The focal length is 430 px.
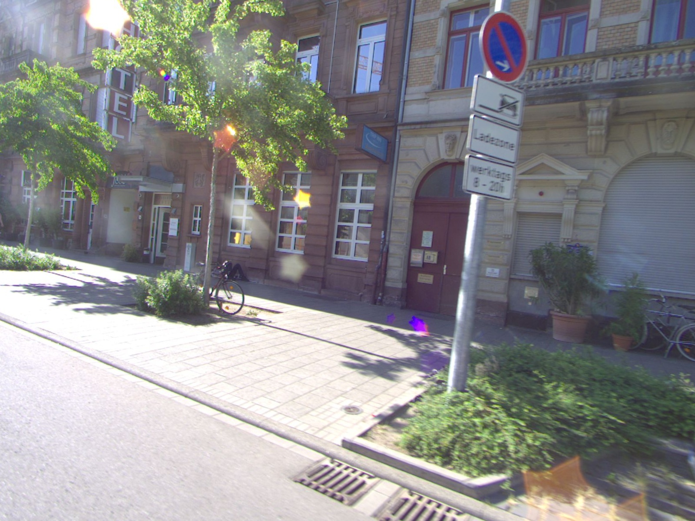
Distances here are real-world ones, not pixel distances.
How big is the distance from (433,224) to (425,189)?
166 centimetres

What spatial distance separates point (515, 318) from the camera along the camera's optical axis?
10.3 m

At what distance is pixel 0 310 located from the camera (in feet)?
23.6

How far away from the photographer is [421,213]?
11901 mm

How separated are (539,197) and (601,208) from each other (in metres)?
1.28

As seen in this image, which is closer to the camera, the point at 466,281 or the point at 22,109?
the point at 466,281

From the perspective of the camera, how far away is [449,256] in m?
11.4

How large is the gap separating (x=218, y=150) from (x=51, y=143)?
7300mm

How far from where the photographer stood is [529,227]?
10438 mm

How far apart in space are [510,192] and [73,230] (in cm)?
2197

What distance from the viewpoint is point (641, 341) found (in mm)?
8326

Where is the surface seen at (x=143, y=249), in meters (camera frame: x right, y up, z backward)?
(-8.62, 0.43, -18.05)

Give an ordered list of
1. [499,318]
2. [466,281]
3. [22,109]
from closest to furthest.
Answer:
1. [499,318]
2. [466,281]
3. [22,109]

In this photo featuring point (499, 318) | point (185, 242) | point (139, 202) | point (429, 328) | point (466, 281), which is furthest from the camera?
point (139, 202)

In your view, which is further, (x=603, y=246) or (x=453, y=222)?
(x=453, y=222)

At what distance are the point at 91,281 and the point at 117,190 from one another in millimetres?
9739

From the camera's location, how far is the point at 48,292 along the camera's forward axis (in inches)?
361

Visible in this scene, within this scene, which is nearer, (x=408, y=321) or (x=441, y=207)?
(x=408, y=321)

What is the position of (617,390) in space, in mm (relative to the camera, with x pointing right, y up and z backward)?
(2947, -1362, -4682)

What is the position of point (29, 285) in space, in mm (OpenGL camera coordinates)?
(-7360, -566, -9830)

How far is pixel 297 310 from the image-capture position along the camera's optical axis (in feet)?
32.2

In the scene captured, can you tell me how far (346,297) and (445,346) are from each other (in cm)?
548

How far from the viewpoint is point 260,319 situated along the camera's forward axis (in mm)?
8367
